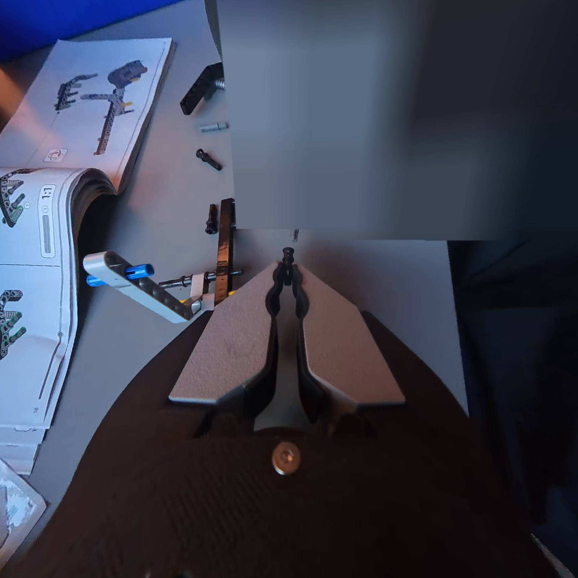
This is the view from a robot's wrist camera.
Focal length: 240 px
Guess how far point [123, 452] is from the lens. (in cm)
Somewhere near 5.4 centimetres.

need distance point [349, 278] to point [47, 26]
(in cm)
I get 39.9 centimetres.

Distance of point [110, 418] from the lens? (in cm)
Somewhere near 6.0 centimetres.

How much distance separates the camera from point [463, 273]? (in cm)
About 20.4 centimetres.

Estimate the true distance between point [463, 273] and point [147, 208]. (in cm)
Approximately 26.3 centimetres.

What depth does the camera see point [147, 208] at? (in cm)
19.0 centimetres from the camera.

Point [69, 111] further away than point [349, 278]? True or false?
true

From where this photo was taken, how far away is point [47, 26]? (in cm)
24.9 centimetres or so.

